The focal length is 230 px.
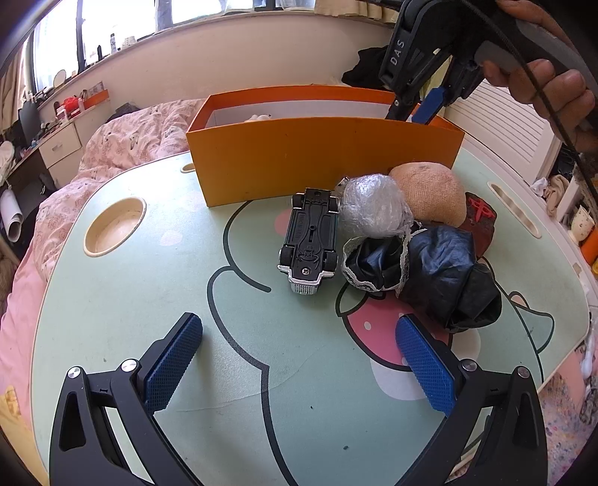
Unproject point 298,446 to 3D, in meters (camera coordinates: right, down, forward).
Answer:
(0.000, 0.089, 0.077)

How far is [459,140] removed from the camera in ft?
0.498

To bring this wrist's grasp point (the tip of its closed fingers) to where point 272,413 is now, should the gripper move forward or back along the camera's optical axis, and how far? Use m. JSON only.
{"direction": "back", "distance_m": 0.043}

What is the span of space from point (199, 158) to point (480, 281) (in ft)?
0.612

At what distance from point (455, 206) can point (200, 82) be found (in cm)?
143.2

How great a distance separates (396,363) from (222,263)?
0.120 meters

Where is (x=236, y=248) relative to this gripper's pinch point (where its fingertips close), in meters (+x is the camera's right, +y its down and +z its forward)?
(-0.041, -0.036, 0.022)

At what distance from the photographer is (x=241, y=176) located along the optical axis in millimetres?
168

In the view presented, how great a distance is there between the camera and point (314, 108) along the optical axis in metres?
0.244

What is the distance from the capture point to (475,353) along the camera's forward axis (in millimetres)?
100

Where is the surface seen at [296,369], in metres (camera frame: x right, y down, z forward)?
(0.000, 0.058, 0.103)

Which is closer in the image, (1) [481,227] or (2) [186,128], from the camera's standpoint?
(1) [481,227]

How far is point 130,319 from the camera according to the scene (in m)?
0.115

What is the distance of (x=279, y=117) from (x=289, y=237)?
0.202m

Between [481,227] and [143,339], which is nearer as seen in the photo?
[143,339]

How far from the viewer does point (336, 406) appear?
0.090 meters

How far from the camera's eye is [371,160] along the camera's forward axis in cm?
17.2

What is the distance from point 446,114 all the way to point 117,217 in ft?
4.131

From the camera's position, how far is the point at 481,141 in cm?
66.0

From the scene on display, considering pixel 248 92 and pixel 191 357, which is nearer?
pixel 191 357

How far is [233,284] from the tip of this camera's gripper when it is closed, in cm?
4.1

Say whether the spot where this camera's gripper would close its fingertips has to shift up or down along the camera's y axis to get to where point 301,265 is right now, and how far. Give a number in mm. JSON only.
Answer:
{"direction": "up", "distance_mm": 27}

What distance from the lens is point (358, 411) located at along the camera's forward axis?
0.087 m

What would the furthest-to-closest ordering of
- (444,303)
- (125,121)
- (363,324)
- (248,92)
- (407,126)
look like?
1. (125,121)
2. (248,92)
3. (407,126)
4. (363,324)
5. (444,303)

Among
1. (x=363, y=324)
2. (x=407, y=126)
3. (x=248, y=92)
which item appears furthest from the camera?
(x=248, y=92)

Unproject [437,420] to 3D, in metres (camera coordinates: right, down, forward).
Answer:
(0.073, 0.088, 0.078)

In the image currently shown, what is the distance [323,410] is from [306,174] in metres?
0.163
